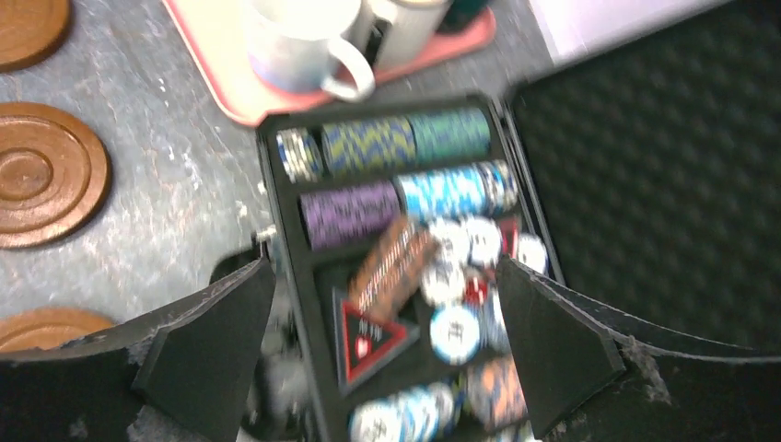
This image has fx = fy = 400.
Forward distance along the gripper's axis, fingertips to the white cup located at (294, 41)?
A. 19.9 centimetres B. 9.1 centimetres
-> A.
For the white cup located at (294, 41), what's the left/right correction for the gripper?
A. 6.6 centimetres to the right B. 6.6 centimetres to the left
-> B.
